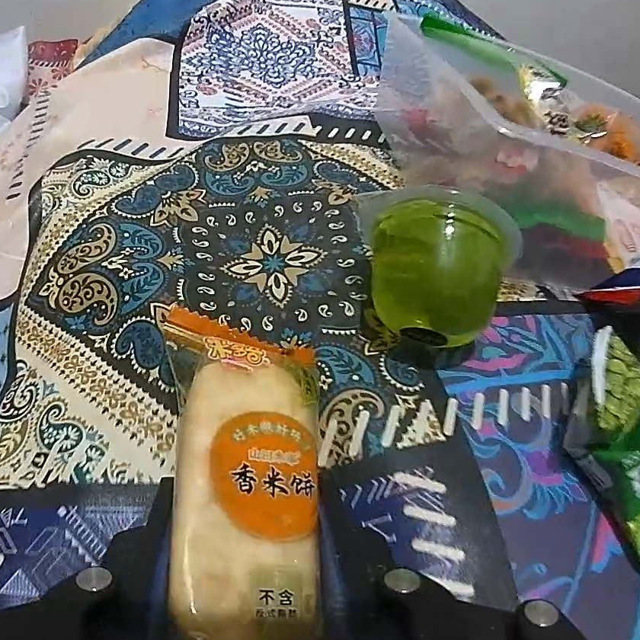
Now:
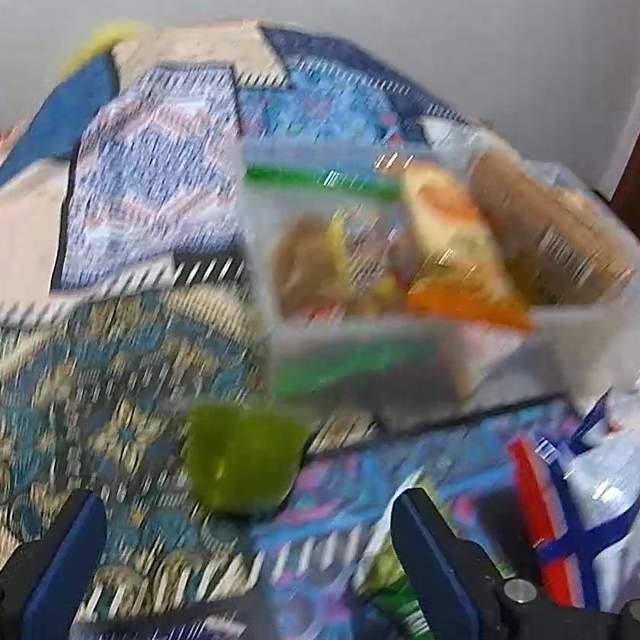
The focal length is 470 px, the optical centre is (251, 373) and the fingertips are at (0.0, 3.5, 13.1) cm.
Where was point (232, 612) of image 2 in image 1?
[427, 468]
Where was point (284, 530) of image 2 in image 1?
[475, 377]
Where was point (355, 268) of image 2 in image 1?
[546, 115]
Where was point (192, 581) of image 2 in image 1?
[373, 427]
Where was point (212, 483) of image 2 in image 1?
[407, 299]
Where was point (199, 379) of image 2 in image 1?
[358, 217]
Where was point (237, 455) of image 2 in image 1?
[451, 264]
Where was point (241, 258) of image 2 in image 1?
[380, 131]
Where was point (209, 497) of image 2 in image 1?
[394, 325]
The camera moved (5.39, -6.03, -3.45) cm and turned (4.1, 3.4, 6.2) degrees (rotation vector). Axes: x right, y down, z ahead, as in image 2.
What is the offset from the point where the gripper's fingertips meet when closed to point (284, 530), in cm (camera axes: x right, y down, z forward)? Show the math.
Same point in image 1: (475, 377)
Lens distortion: too large to triangulate
Depth ~ 18.4 cm
Right of the camera ~ 1.4 cm
Down from the camera ~ 6.4 cm
From the fingertips = (right, down, depth) - fingertips = (1.4, 6.4, 18.4) - (0.0, 3.5, 13.1) = (1.4, 2.9, 5.3) cm
Is that point where the fingertips would close? no
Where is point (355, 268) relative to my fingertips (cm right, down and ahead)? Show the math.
Same point in image 1: (546, 115)
Lens distortion: too large to triangulate
Depth ~ 18.4 cm
Right of the camera ~ 4.2 cm
Down from the camera ~ -4.2 cm
From the fingertips = (right, down, depth) - fingertips = (4.2, -4.2, 18.4) - (0.0, 3.5, 13.1) = (4.2, -7.7, 5.3) cm
Is that point where the fingertips would close? no
